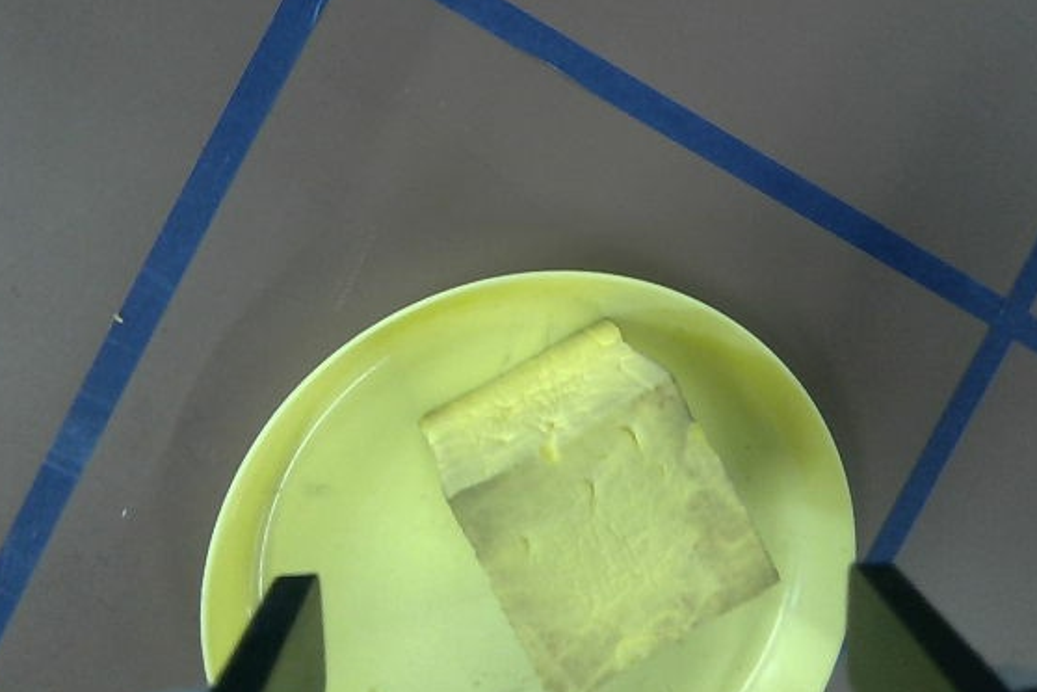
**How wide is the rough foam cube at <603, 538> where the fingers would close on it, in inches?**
Roughly 2.3 in.

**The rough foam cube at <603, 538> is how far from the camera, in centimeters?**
Roughly 19.4 cm.

